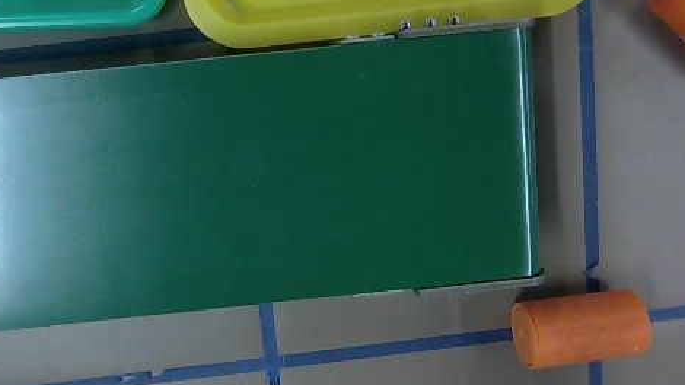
[INFO] range to the orange cylinder @ (572, 330): 457 millimeters.
[INFO] the orange cylinder @ (572, 330) width, estimated: 46 millimeters.
[INFO] the orange cylinder @ (572, 330) real-world length: 89 millimeters.
